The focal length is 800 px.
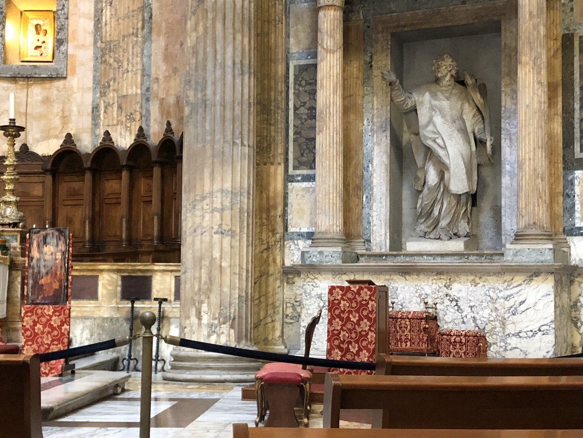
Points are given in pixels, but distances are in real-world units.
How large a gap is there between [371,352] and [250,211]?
300 cm

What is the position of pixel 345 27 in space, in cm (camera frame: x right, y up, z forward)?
(71, 254, 1060)

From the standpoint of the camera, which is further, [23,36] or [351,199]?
[23,36]

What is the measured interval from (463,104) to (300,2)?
8.28 feet

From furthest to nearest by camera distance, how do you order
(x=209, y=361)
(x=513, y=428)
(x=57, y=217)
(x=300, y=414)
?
(x=57, y=217) > (x=209, y=361) > (x=300, y=414) > (x=513, y=428)

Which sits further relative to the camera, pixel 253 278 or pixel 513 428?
pixel 253 278

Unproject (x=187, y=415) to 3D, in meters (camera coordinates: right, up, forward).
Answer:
(-0.91, -1.72, 7.00)

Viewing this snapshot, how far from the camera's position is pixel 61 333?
8336 millimetres

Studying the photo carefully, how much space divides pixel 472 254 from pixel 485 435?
747cm

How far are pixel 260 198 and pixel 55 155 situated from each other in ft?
14.6

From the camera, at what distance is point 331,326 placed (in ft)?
24.1

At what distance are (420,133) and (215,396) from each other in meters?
4.29

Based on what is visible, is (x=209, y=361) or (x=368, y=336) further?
(x=209, y=361)

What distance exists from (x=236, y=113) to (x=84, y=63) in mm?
5061

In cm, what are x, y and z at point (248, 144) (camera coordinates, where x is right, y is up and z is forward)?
(-52, 89, 961)

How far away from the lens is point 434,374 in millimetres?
4012

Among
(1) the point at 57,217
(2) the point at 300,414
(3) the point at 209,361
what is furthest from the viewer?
(1) the point at 57,217

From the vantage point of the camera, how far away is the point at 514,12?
9898mm

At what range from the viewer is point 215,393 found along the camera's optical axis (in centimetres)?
841

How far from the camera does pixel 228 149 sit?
951 centimetres

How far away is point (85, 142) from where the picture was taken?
13.3 m

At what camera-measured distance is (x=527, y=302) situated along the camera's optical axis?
8.55m

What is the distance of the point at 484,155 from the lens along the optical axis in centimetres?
1012
